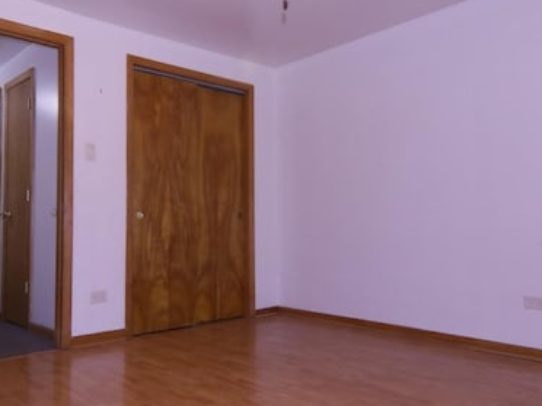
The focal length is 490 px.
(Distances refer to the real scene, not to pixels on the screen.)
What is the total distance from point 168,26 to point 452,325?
10.4ft

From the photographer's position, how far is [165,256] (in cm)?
414

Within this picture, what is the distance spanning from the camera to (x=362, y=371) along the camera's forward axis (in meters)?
3.00

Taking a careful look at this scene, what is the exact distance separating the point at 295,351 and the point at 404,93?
222cm

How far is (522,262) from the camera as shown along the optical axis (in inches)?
135

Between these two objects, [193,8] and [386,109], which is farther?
[386,109]

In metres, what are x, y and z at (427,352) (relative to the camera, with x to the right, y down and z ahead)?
(1.06, 1.03, 3.49)

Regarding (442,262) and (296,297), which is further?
(296,297)

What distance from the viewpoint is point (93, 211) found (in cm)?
361

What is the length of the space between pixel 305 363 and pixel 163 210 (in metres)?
1.78

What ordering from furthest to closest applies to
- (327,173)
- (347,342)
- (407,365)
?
(327,173)
(347,342)
(407,365)

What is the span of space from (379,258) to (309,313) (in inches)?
37.3

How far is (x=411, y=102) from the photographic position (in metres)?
4.07

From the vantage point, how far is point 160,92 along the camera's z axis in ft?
13.7

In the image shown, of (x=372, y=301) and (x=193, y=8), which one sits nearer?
(x=193, y=8)

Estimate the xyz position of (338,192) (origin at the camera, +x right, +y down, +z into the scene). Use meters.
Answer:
(0.60, -0.09, 4.53)

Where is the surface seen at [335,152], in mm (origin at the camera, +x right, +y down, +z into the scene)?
(579, -466, 4574)

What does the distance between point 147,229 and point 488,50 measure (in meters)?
2.89

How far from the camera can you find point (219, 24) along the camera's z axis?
3.90 meters

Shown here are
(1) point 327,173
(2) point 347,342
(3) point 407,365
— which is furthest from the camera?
(1) point 327,173

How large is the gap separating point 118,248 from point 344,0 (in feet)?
8.21

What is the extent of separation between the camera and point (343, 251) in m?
4.47

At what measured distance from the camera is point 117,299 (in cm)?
371
